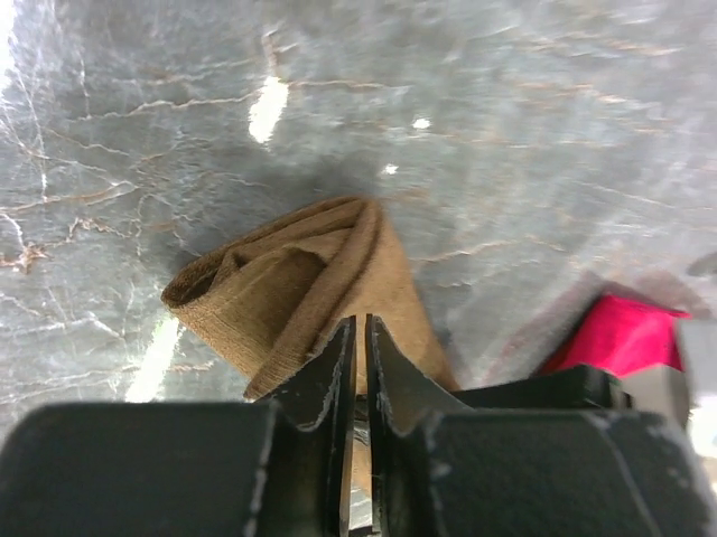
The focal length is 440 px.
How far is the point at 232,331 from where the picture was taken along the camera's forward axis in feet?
0.51

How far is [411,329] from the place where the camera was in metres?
0.20

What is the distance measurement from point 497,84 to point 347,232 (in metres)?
0.08

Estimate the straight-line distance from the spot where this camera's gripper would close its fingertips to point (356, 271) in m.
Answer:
0.02

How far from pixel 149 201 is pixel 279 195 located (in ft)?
0.14

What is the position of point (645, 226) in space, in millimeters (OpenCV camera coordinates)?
(183, -29, 284)

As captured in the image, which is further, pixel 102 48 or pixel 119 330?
pixel 119 330

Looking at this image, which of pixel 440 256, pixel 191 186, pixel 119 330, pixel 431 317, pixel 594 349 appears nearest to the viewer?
pixel 191 186

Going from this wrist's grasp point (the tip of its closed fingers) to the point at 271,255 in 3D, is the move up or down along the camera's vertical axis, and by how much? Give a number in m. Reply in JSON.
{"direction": "up", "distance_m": 0.024}

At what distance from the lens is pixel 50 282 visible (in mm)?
136

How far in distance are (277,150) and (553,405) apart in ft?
0.54

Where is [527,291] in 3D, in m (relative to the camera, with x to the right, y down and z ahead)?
(0.099, 0.013, 0.266)

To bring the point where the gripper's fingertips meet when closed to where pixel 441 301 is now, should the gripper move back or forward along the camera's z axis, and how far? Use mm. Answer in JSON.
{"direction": "forward", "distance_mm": 85}

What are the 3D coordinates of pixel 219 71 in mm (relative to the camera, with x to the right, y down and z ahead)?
(-41, -56, 122)

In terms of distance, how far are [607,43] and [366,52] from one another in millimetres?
108

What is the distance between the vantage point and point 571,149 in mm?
206

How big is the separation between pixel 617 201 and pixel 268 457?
0.27 m

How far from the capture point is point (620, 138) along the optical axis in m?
0.22

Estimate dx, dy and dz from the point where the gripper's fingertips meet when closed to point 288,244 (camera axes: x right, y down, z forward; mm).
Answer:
(-25, -28, 4)

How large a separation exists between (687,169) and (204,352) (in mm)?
291

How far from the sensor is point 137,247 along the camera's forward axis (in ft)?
0.47

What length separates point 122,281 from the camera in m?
0.15

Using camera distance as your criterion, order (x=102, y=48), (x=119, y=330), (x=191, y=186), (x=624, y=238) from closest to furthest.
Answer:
(x=102, y=48), (x=191, y=186), (x=119, y=330), (x=624, y=238)

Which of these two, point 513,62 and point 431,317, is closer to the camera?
point 513,62

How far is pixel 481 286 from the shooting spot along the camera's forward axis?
0.795ft

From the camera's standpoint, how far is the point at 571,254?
0.863 ft

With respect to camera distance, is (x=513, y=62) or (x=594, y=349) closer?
(x=513, y=62)
